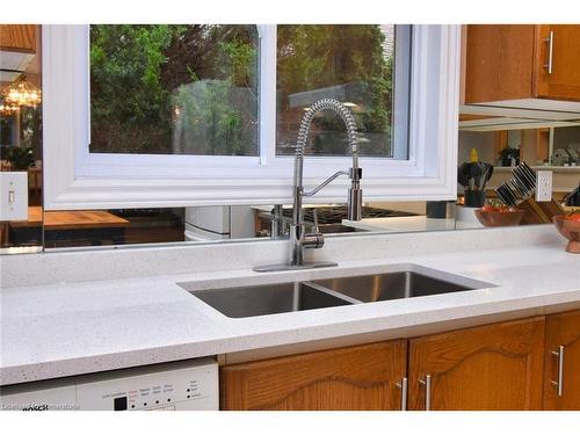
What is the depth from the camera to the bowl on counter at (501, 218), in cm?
219.1
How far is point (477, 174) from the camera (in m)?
2.164
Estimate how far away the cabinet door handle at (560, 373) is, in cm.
147.4
